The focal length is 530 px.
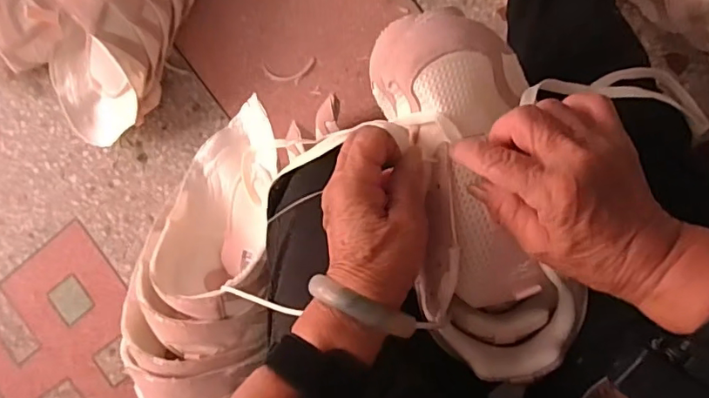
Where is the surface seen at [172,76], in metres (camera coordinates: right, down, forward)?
(-0.267, -0.181, 0.780)

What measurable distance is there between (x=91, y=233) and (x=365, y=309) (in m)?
0.677

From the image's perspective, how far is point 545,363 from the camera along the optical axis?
33.7cm

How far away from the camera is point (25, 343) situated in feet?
2.808

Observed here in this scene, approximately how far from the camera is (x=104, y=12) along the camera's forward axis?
26.03 inches

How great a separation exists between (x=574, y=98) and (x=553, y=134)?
4.8 cm

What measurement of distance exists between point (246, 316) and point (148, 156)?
40.3cm

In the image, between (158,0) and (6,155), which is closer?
(158,0)

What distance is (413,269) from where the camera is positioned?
0.979 feet

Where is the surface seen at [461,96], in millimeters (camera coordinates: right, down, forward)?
(68, -65, 335)

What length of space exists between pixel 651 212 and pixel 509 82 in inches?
4.99

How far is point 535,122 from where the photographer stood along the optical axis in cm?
28.7

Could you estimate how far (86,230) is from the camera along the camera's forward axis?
2.703 ft

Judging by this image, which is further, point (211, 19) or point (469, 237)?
point (211, 19)

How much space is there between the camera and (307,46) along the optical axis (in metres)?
0.752

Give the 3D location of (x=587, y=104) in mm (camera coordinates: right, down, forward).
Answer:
(136, -55, 307)

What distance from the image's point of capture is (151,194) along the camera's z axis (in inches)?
31.60

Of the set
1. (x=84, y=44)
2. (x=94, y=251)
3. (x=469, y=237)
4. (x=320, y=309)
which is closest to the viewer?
(x=320, y=309)

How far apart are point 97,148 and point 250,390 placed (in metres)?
0.668

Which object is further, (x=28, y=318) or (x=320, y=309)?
(x=28, y=318)

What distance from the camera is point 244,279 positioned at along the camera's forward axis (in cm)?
46.6

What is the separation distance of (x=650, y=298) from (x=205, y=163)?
0.453m

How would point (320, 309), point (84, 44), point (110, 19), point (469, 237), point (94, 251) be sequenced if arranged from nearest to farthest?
1. point (320, 309)
2. point (469, 237)
3. point (110, 19)
4. point (84, 44)
5. point (94, 251)
